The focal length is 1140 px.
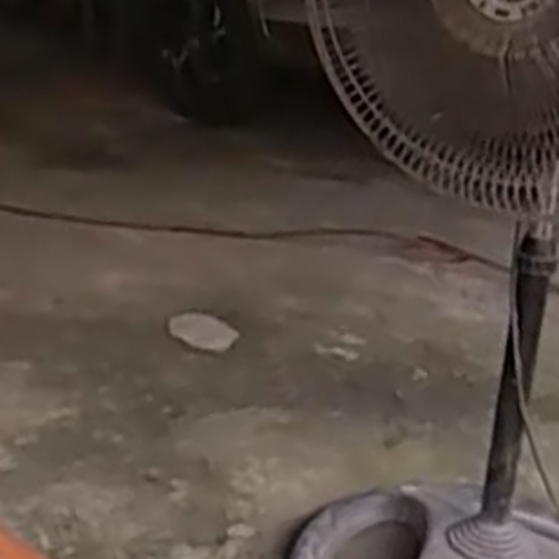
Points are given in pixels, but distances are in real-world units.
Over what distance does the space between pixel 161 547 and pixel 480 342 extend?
1063 mm

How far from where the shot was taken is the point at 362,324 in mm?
2417

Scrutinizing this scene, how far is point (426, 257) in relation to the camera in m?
2.856

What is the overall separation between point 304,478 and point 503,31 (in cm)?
90.2

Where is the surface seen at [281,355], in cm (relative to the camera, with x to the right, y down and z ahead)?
(0.3, 14.6, 223.5)

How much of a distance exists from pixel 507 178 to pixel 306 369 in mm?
1026

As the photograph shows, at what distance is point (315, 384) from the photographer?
2.088 m

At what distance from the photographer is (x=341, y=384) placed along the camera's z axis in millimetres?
2092

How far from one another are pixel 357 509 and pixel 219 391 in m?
0.481

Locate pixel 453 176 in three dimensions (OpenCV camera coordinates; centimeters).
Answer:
(18.1, -10.8, 118.9)

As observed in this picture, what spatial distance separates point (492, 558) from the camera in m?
1.390

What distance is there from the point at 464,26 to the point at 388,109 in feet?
0.401

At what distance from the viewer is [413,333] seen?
7.884ft

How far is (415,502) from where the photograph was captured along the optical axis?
5.262ft

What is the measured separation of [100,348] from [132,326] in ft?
0.424

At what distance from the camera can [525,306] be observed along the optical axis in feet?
4.343

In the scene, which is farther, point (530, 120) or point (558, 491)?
point (558, 491)

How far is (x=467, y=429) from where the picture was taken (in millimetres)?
1957

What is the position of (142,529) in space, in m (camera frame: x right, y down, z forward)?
(-0.189, 0.340, 1.586)
